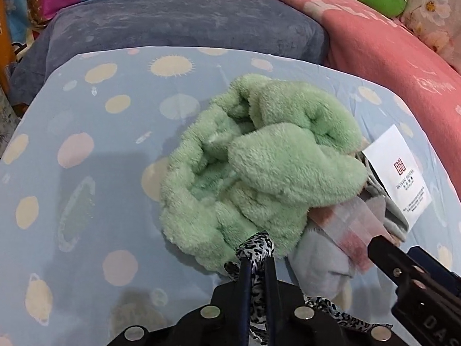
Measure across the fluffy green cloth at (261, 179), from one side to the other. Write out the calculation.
Actual size ≈ 12.0 cm
Edges: (203, 111), (303, 228)
Size in the image = sqrt((303 - 203)^2 + (228 - 111)^2) = 154 px
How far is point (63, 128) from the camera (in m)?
0.217
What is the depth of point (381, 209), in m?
0.187
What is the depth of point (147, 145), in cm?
23.0
